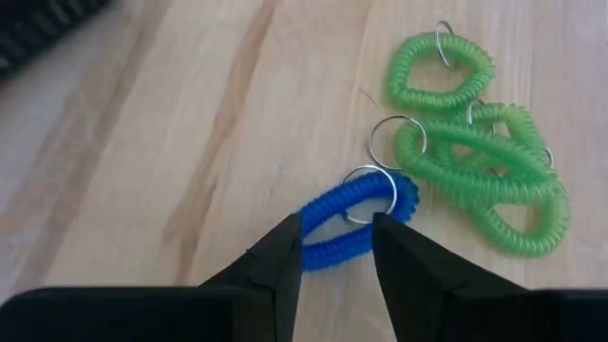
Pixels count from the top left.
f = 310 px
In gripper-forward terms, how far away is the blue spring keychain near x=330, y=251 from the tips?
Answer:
6 mm.
